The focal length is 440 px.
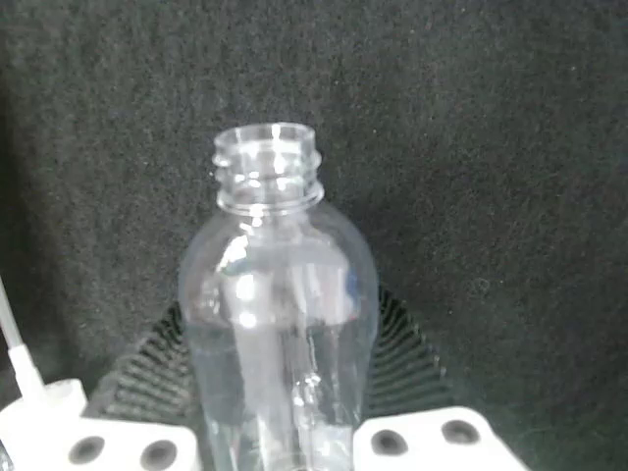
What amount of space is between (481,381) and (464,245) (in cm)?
4.4

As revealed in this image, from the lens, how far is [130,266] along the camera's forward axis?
13.4 cm

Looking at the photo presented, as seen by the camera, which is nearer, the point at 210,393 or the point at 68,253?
the point at 210,393

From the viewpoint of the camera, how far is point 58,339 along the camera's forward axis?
13.7 centimetres

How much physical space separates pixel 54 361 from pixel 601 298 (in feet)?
0.558

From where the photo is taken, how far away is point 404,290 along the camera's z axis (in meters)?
0.137

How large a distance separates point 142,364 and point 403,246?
0.079m

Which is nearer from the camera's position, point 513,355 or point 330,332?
point 330,332

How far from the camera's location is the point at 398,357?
0.101 metres

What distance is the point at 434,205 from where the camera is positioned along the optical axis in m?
0.133

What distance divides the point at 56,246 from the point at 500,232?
13.3 centimetres

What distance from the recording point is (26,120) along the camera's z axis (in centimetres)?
12.7

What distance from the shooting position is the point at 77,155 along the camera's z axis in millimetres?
129

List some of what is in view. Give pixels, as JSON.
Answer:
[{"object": "clear uncapped bottle", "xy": [280, 294]}]

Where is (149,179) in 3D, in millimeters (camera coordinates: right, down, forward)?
(-46, -15, 130)

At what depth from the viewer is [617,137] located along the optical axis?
13.0cm

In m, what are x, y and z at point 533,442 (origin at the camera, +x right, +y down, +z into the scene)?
(0.073, 0.069, 0.145)
